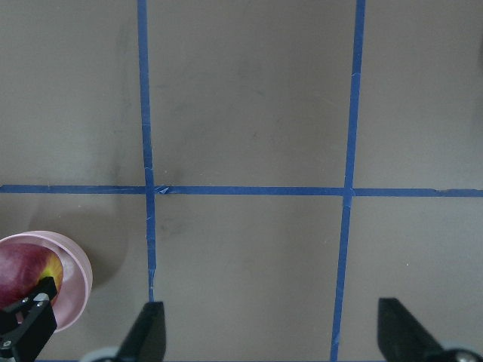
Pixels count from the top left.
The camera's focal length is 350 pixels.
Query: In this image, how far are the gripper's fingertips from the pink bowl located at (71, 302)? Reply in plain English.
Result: It measures 33.5 centimetres.
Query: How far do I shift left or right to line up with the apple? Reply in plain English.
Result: My estimate is 22.9 centimetres to the left.
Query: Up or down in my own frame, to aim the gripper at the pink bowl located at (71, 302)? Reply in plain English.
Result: Shift down.
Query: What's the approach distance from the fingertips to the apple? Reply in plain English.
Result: 18.0 centimetres from the fingertips.
